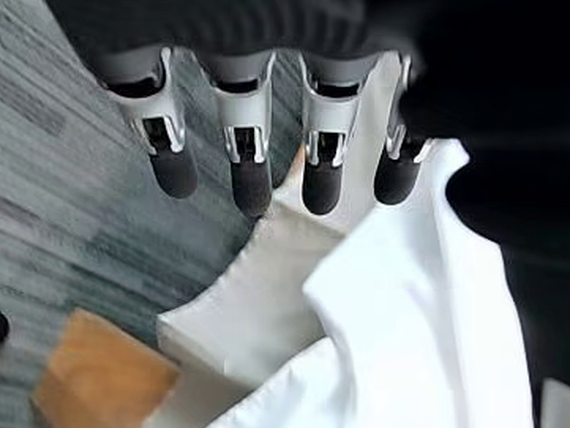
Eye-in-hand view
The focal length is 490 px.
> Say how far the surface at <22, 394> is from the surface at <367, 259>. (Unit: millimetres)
Approximately 512 millimetres
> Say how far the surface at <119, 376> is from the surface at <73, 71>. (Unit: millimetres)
Approximately 371 millimetres
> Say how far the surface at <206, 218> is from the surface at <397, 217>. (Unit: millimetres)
Approximately 436 millimetres
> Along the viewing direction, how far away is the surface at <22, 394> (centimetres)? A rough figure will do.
Approximately 61 centimetres
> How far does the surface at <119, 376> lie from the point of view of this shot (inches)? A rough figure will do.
Approximately 21 inches
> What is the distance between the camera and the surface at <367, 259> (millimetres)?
Approximately 347 millimetres
